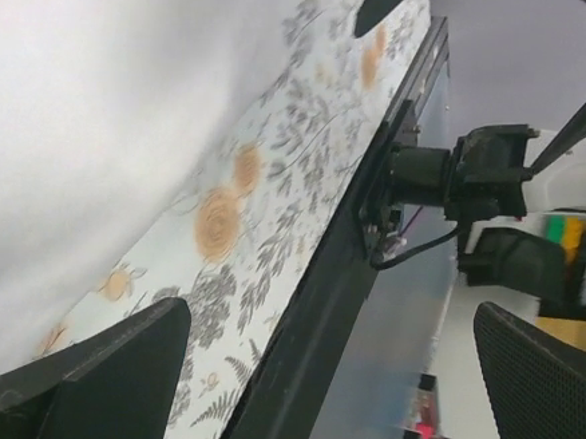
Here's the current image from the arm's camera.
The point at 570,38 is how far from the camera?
Around 0.671 meters
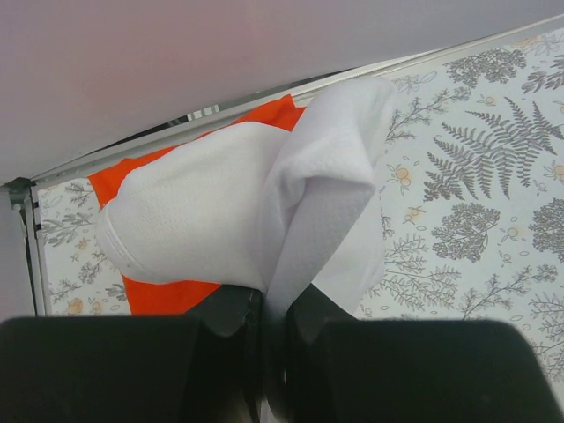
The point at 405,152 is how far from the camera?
Around 0.370 meters
